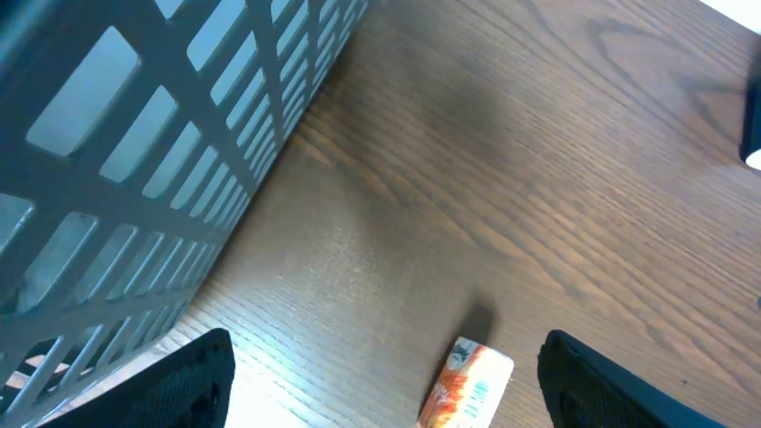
In the gripper frame, the vertical correction needed to align with the box seen at x=467, y=383 is 14.0 centimeters down.
Ignoring sideways offset, the box seen at x=467, y=383 is ahead of the fingertips along the approach axis by 10.9 centimeters.
The lateral move that lines the hand up with the box seen at x=467, y=383 is 5.6 centimeters to the right.
